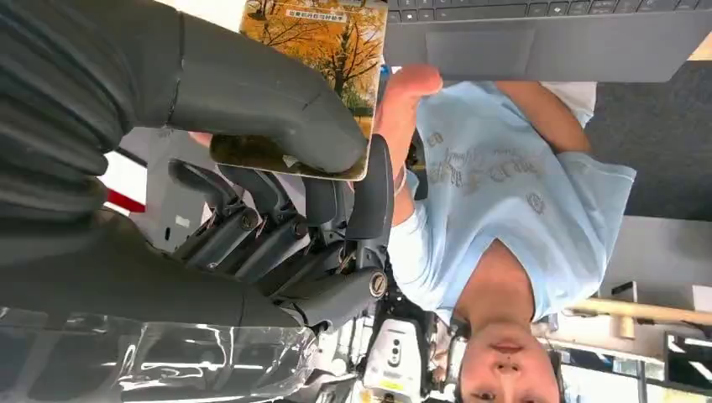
Could you work out the distance between the laptop seen at (x=545, y=34) and the spot at (x=533, y=24)?
Answer:
Best guess: 2 cm.
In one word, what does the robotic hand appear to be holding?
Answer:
Card
Looking at this photo, would you say the spot at (x=690, y=162) is nearer to the camera than the laptop seen at (x=545, y=34)? Yes or no?
Answer:
No
Find the depth of the spot at (x=662, y=353).
Answer:
Around 188 cm.
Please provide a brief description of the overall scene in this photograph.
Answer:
The view appears upside down, with a dark robotic hand on the left gripping an item that shows a picture of autumn trees. A person in a light blue T-shirt faces the camera, and part of a grey laptop is visible at the top. The background appears to be an indoor workspace containing various pieces of equipment.
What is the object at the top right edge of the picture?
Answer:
A grey laptop
